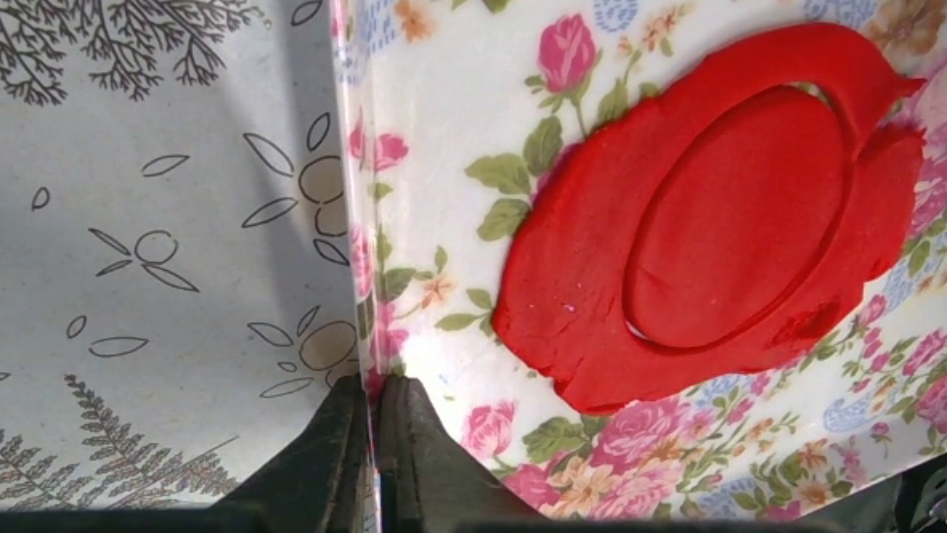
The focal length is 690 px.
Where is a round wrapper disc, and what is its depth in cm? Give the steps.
Location: (735, 220)
Opposite edges: (633, 325), (836, 122)
Apparent size = sqrt((836 - 633)**2 + (325 - 122)**2) = 287 px
Real size ~ 6.4 cm
Depth = focal length * real size / apparent size = 690 * 6.4 / 287 = 15.4 cm
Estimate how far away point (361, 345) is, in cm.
13.8
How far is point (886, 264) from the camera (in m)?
0.197
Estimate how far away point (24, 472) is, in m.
0.132
